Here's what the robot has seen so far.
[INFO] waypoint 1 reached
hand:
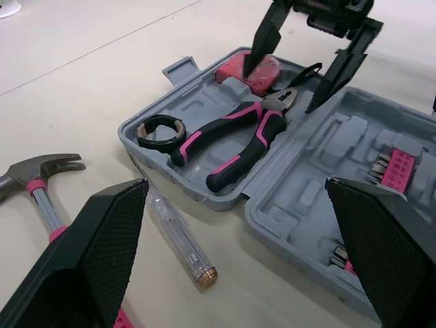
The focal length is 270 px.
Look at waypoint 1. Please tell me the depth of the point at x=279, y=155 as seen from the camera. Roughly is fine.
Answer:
9 in.
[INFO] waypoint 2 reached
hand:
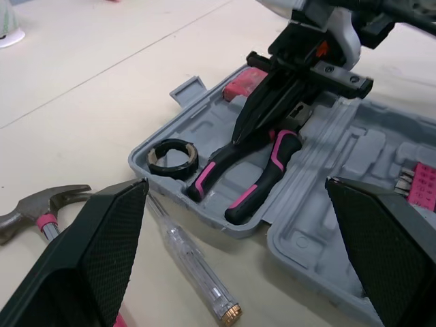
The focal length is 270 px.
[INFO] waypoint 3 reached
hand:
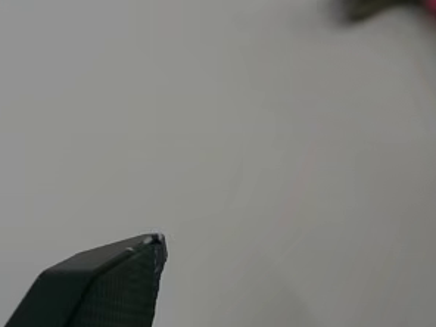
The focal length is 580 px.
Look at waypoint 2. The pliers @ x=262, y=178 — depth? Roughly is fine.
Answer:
8 in.
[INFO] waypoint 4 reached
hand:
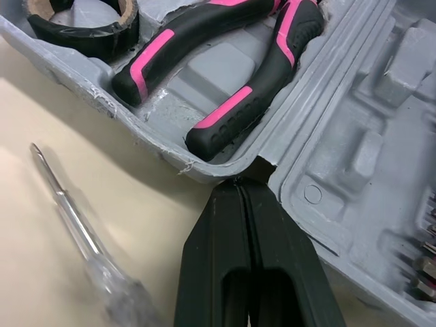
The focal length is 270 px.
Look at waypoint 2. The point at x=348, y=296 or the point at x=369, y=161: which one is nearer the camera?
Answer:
The point at x=348, y=296.
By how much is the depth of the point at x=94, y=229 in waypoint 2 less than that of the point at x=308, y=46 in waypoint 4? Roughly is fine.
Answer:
2 in.
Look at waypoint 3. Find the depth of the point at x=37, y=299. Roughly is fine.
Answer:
3 in.
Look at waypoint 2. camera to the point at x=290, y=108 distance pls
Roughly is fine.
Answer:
9 in.
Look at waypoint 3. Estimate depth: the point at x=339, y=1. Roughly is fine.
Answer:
9 in.
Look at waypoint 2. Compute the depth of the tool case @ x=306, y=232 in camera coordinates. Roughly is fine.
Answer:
7 in.
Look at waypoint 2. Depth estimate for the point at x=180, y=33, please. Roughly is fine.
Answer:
18 in.
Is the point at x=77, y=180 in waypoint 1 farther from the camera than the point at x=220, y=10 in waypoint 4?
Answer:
Yes.
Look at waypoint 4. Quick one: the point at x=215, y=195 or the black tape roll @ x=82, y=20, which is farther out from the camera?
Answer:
The black tape roll @ x=82, y=20.
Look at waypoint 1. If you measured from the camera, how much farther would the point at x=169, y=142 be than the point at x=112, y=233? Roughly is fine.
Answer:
6 in.
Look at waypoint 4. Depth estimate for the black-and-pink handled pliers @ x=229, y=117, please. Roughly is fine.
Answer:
4 in.
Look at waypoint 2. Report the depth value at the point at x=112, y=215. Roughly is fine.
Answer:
3 in.
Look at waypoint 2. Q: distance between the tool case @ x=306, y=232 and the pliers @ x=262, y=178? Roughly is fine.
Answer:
2 in.
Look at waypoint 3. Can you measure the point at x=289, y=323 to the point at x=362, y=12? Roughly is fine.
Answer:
5 in.
